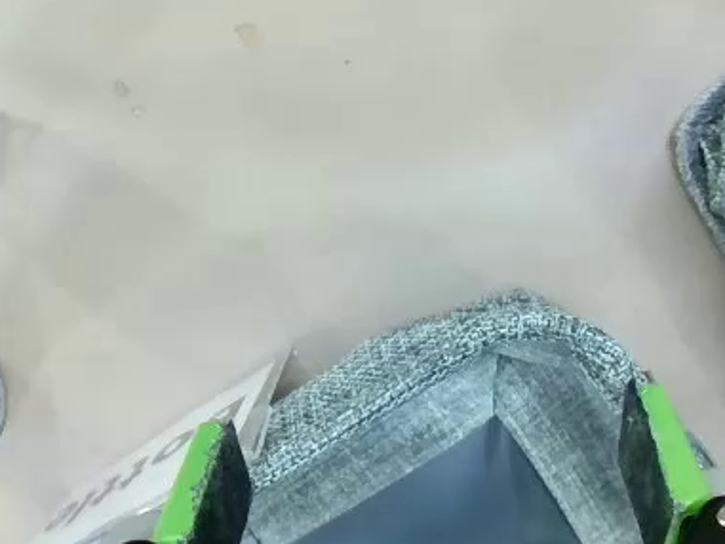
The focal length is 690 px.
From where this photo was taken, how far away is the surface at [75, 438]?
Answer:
27.0 centimetres.
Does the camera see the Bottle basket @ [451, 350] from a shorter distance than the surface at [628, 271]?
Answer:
Yes.
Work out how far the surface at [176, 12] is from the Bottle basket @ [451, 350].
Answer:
19.1 centimetres.
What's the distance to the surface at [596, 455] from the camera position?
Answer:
21.8 centimetres.
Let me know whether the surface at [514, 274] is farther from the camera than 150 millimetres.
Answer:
Yes.
